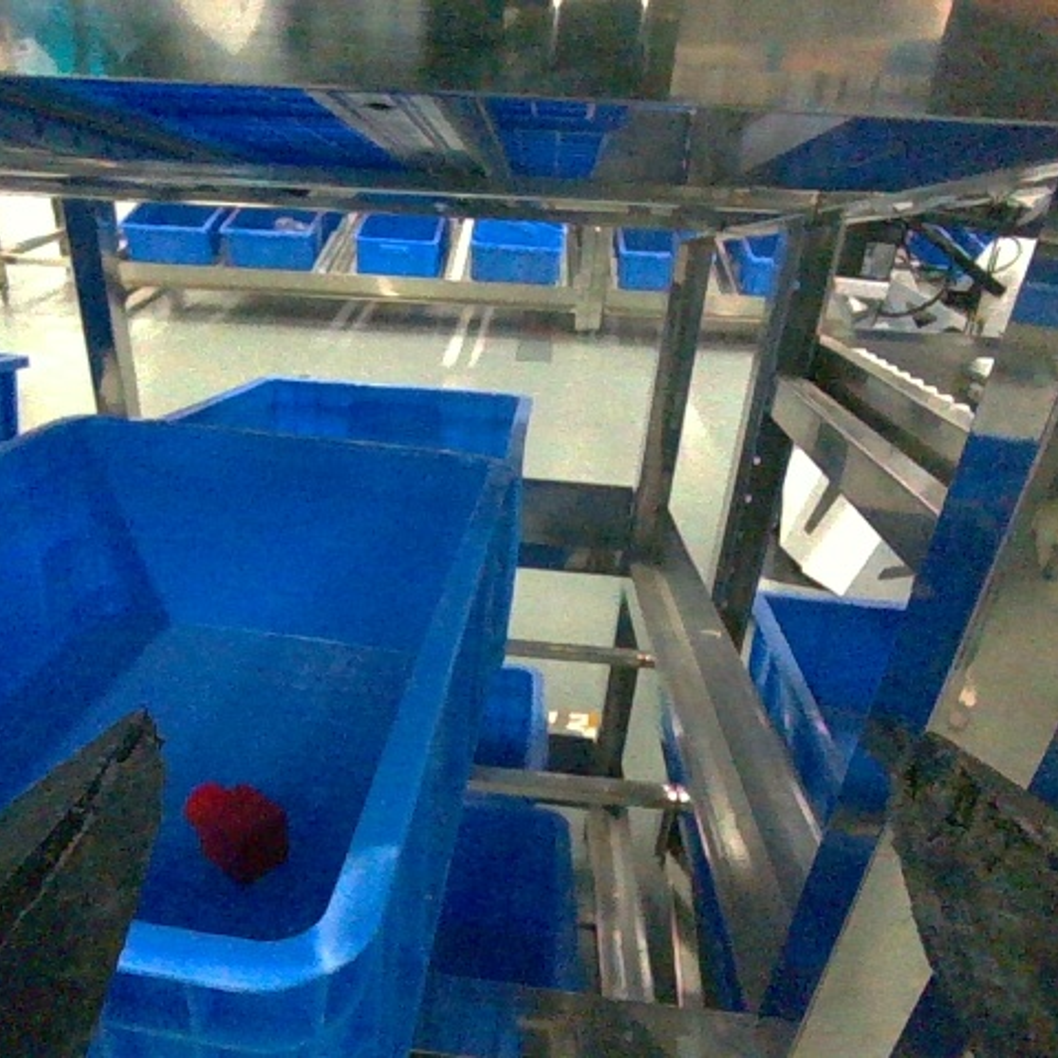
required jaw opening for the red block near (239, 829): 4.2 centimeters.
the red block near (239, 829) estimated length: 5.9 centimeters.
greater camera distance (the blue box near (457, 664), the red block near (239, 829)): The red block.
